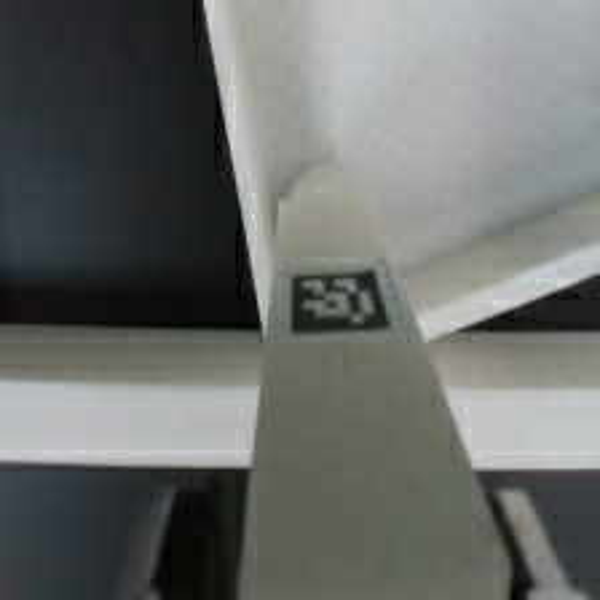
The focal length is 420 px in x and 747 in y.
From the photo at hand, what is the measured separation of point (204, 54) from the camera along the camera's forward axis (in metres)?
0.165

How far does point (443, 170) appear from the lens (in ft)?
0.562

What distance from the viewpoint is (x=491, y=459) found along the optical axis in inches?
6.61

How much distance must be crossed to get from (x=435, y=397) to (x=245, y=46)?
11.9cm

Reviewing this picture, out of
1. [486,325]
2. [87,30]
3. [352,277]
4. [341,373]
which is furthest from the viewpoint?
[486,325]

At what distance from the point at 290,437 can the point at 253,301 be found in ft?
0.399

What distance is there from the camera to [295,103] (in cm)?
16.7

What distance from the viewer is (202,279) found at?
18.3 cm

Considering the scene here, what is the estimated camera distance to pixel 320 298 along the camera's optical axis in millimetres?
97

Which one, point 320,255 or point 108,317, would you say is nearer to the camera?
point 320,255

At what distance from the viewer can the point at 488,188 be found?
173 millimetres

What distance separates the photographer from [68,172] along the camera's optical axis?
0.571 ft

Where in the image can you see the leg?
(344, 403)

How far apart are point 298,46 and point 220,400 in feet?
0.270

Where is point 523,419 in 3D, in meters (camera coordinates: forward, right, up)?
(0.165, 0.085, -0.027)

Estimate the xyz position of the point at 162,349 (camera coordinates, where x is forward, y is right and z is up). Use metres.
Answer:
(0.178, -0.060, -0.013)

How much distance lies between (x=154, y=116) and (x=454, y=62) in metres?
0.118

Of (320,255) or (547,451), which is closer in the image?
(320,255)
